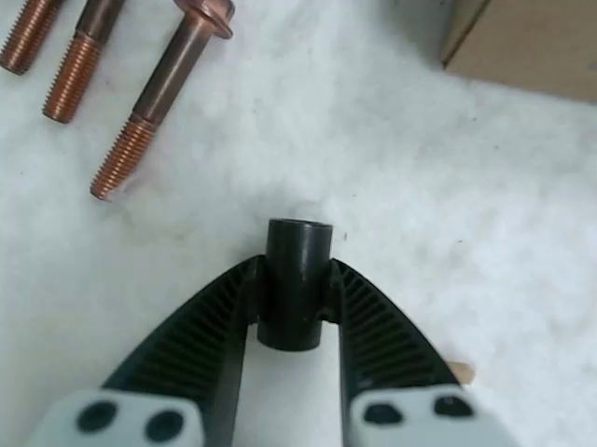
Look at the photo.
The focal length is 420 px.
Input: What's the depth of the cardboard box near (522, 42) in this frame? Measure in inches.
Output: 4.2 inches
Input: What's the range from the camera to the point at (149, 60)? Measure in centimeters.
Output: 13.7 centimeters
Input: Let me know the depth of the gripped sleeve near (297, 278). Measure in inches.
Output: 4.7 inches
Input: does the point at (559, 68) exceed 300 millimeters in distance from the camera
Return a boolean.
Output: False
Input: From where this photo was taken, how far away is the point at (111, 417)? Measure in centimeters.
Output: 7.2 centimeters
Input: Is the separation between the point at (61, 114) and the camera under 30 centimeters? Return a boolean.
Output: True
